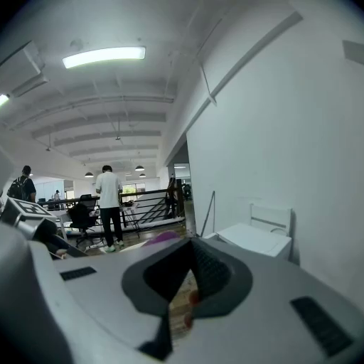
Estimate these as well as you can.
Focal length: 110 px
For the log: distance between the spot at (193, 232) and the railing at pixel (144, 207)?
(A) 144cm
(B) 40cm
(C) 61cm
(D) 94cm

A

Nearer to camera: the spot at (219, 128), or the railing at pixel (144, 207)?
(A) the spot at (219, 128)
(B) the railing at pixel (144, 207)

A

depth of the person at pixel (111, 202)
(A) 176cm
(B) 92cm

A

Tell me how far into the scene the spot at (153, 225) sits, measured from the camera.
(A) 953cm
(B) 1799cm
(C) 267cm
(D) 504cm

C

From the camera's point of view, which is nearer: the spot at (139, 98) or the spot at (215, 136)?
(A) the spot at (139, 98)
(B) the spot at (215, 136)

B

For this image, determine the depth of the spot at (202, 117).
(A) 134cm
(B) 72cm

A

Which lies at a shorter distance from the camera: the spot at (178, 143) or the spot at (193, 232)?
(A) the spot at (178, 143)
(B) the spot at (193, 232)

B

